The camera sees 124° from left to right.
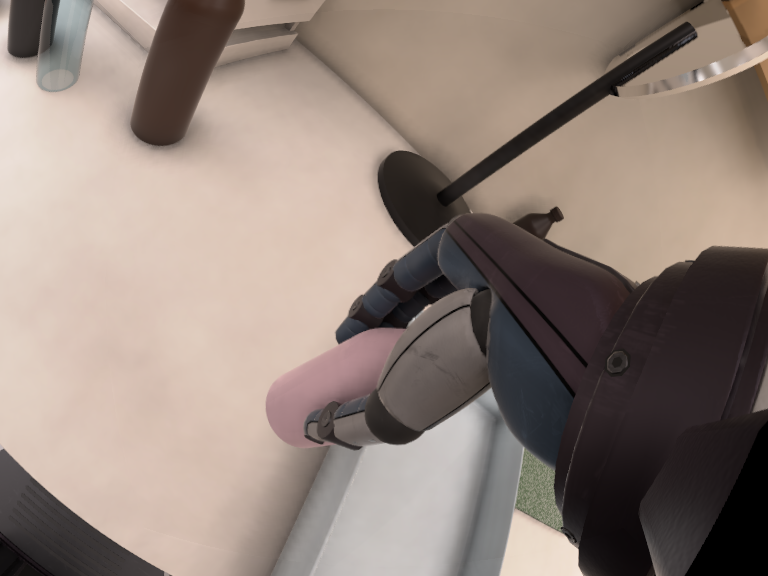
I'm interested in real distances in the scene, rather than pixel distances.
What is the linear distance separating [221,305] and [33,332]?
175 mm

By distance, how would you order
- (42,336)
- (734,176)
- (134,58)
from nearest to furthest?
(42,336) → (134,58) → (734,176)

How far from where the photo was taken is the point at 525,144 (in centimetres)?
47.1

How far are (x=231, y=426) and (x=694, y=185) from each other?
2.777 feet

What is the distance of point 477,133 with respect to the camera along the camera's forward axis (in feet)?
2.027

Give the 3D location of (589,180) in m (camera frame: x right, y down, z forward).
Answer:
(0.402, -0.210, 0.592)

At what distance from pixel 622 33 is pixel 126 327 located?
781 mm

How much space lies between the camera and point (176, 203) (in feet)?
1.006

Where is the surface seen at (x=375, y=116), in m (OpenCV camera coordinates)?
(-0.017, -0.337, 0.641)

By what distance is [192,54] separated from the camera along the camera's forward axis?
0.750 ft

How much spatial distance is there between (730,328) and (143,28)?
58.6 cm

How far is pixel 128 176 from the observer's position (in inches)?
10.93

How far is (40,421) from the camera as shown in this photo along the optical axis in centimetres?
15.7

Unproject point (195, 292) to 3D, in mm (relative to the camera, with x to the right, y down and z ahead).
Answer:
(-170, 4, 289)

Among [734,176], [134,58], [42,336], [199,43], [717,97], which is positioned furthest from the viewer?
[734,176]

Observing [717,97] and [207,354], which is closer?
[207,354]

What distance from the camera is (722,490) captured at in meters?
0.009

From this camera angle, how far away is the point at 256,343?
0.311 metres

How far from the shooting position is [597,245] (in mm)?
672

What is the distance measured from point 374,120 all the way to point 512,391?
2.181 feet

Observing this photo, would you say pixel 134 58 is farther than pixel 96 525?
Yes

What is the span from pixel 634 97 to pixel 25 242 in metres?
0.653

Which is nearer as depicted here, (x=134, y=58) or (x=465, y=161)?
(x=134, y=58)
